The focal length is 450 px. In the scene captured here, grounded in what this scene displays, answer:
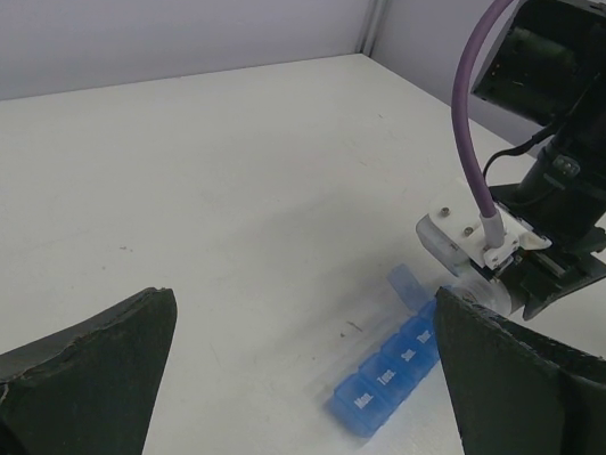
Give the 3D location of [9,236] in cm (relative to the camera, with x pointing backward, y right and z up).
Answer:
(-38.1, -25.3, -0.8)

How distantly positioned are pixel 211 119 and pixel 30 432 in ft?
1.812

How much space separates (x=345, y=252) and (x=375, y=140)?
0.802 feet

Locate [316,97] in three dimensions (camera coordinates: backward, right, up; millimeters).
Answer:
(-703, 20, 202)

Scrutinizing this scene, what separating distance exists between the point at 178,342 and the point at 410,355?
0.179m

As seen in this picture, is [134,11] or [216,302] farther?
[134,11]

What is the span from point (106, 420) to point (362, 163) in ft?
1.688

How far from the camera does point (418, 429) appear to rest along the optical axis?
323mm

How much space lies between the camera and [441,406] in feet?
1.117

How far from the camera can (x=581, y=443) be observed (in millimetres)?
68

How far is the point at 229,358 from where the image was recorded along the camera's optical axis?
13.23 inches

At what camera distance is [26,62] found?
546 millimetres

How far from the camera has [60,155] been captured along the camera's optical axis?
47.5cm

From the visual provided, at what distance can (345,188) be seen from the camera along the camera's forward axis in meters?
0.533

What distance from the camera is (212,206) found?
0.461 meters

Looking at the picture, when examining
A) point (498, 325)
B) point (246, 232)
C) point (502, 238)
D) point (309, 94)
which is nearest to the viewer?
point (498, 325)

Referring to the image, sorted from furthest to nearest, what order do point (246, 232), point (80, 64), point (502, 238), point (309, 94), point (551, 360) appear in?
1. point (309, 94)
2. point (80, 64)
3. point (246, 232)
4. point (502, 238)
5. point (551, 360)

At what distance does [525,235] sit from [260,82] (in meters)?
0.523

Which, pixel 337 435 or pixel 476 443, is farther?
pixel 337 435

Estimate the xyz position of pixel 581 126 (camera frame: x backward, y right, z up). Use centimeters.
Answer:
(-26.9, 16.8, 6.1)

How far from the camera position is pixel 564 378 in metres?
0.076

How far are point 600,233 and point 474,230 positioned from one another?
118 mm
